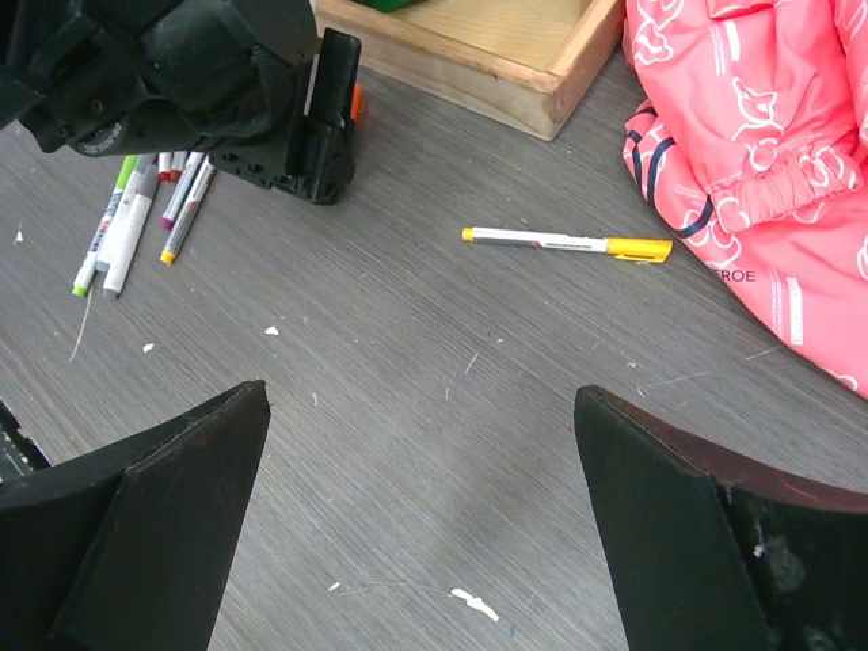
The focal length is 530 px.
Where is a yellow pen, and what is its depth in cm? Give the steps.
Location: (631, 250)
Endpoints: (462, 238), (669, 252)
Apparent size = √((669 - 462)² + (252 - 238)²) = 207 px
Real size ≈ 14.0 cm
Depth = focal length × real size / apparent size = 530 × 14.0 / 207 = 35.8 cm
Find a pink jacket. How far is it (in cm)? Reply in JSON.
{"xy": [746, 149], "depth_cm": 30.5}
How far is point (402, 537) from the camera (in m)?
0.34
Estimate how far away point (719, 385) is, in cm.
33.0
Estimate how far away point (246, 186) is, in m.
0.44
